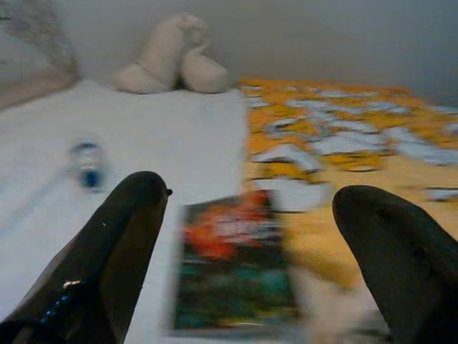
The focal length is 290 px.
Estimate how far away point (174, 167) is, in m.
0.589
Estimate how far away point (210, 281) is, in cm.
33.2
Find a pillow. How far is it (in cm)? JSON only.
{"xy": [37, 61], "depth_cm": 111.4}
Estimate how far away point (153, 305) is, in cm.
31.4
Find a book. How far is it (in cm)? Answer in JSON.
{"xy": [236, 286], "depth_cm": 32.3}
